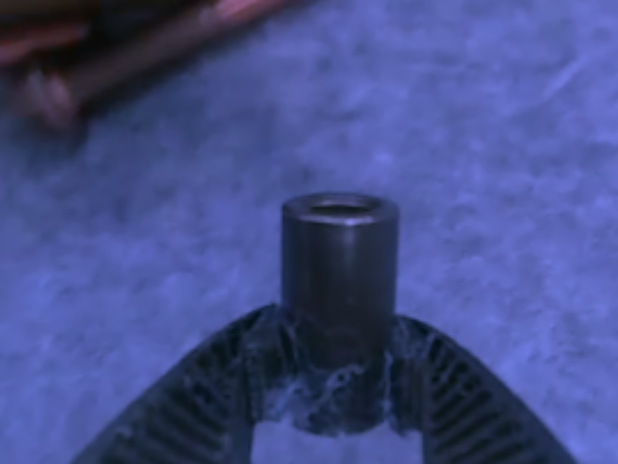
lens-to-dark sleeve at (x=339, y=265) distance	11 centimetres
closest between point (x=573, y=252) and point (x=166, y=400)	point (x=166, y=400)
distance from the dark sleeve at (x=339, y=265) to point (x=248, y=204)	6 centimetres
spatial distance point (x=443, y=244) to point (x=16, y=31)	11 centimetres
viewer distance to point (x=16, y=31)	17 centimetres
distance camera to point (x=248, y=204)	16 centimetres
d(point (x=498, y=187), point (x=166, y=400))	8 centimetres
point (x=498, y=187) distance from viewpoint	15 centimetres
